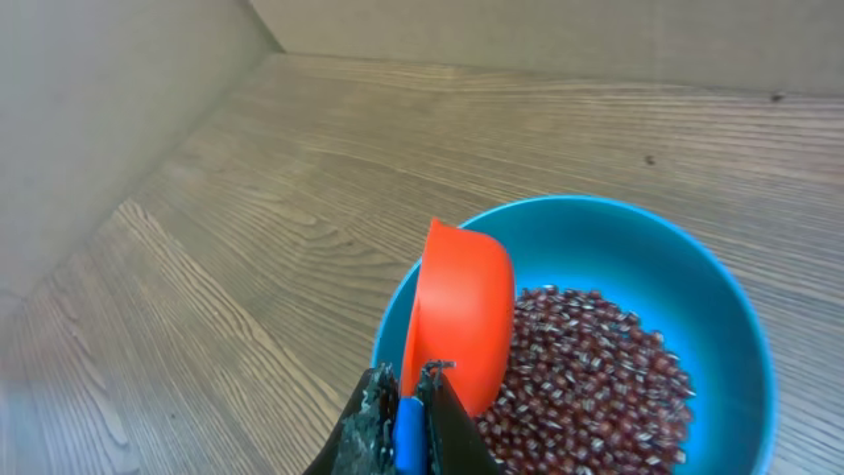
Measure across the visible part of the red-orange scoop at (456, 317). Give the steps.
Physical span ~ 2.9 cm
Edges: (413, 310), (512, 328)
Span in the image = sqrt((512 - 413)**2 + (328 - 310)**2) = 101 px
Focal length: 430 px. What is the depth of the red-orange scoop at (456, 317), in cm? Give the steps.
Depth = focal length * physical span / span in the image = 430 * 2.9 / 101 = 12.3 cm
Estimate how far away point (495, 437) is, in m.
0.23
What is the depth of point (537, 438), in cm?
21.8
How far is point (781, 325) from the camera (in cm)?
24.1
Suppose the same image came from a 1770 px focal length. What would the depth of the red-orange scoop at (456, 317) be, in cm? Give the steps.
Depth = focal length * physical span / span in the image = 1770 * 2.9 / 101 = 50.8 cm
